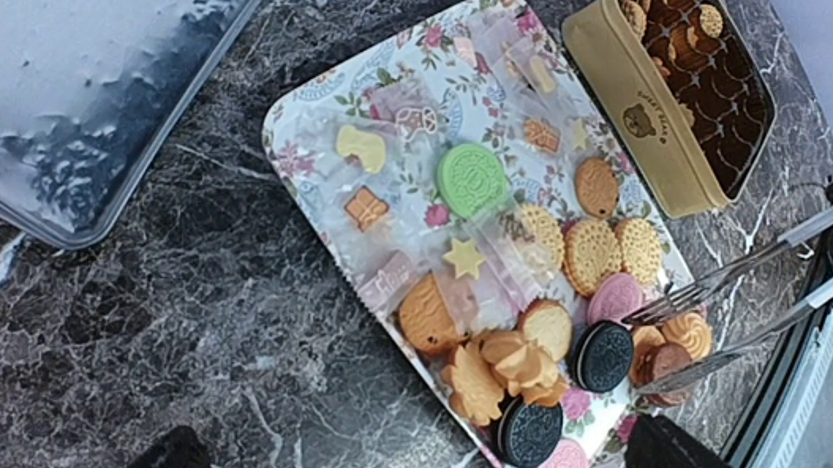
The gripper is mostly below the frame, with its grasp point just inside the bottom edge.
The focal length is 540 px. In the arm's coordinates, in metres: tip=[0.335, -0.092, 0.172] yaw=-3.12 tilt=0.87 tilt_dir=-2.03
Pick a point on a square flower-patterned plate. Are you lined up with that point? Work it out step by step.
Square flower-patterned plate: pixel (425, 56)
Spot straight below the gripper: (253, 391)
Gap right in the image ≈ 0.088 m
Gap up in the image ≈ 0.187 m
Image right, in the arm's axes = (cos(yaw), sin(yaw)) = (cos(-3.12), sin(-3.12)) = (-1.000, -0.022)
Image up, in the arm's axes = (-sin(yaw), cos(yaw)) = (0.022, -1.000)
Move = gap right * image right + gap up * image up = 0.088 * (-1.000, -0.022) + 0.187 * (0.022, -1.000) = (-0.084, -0.189) m
Target = tip + move = (0.335, -0.092) + (-0.084, -0.189) = (0.251, -0.281) m
Length of the move = sqrt((-0.084)^2 + (-0.189)^2) = 0.207 m
Lined up (within 0.02 m)? 0.207 >= 0.02, so no
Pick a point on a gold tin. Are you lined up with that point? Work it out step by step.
Gold tin: pixel (685, 97)
Spot straight below the gripper: (253, 391)
Gap right in the image ≈ 0.293 m
Gap up in the image ≈ 0.193 m
Image right, in the arm's axes = (cos(yaw), sin(yaw)) = (cos(-3.12), sin(-3.12)) = (-1.000, -0.022)
Image up, in the arm's axes = (-sin(yaw), cos(yaw)) = (0.022, -1.000)
Move = gap right * image right + gap up * image up = 0.293 * (-1.000, -0.022) + 0.193 * (0.022, -1.000) = (-0.289, -0.199) m
Target = tip + move = (0.335, -0.092) + (-0.289, -0.199) = (0.046, -0.291) m
Length of the move = sqrt((-0.289)^2 + (-0.199)^2) = 0.351 m
Lined up (within 0.02 m)? 0.351 >= 0.02, so no
